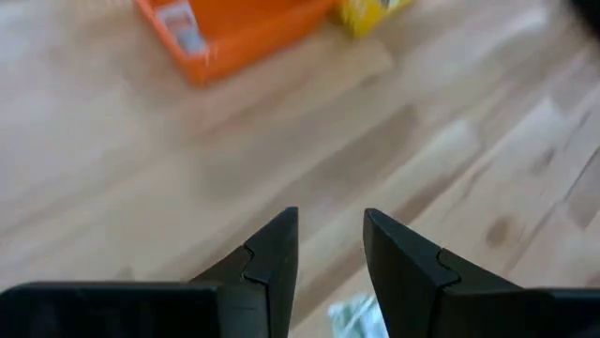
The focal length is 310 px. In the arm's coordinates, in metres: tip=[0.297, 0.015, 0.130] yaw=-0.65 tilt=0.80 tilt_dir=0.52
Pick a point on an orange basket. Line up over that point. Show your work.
Orange basket: pixel (217, 33)
Where the gripper would land: (251, 258)
Error right in the image ≈ -0.043 m
Error up in the image ≈ 0.186 m
Image right, in the arm's axes = (cos(yaw), sin(yaw)) = (cos(-0.65), sin(-0.65)) = (0.796, -0.605)
Image up, in the arm's axes = (-sin(yaw), cos(yaw)) = (0.605, 0.796)
Move = error right × image right + error up × image up = -0.043 × (0.796, -0.605) + 0.186 × (0.605, 0.796) = (0.078, 0.174) m
New position = tip + move = (0.297, 0.015) + (0.078, 0.174) = (0.375, 0.189) m
Length of the move = √(0.078² + 0.174²) = 0.191 m
Lined up before the move (within 0.02 m)? 0.191 ≥ 0.02, so no
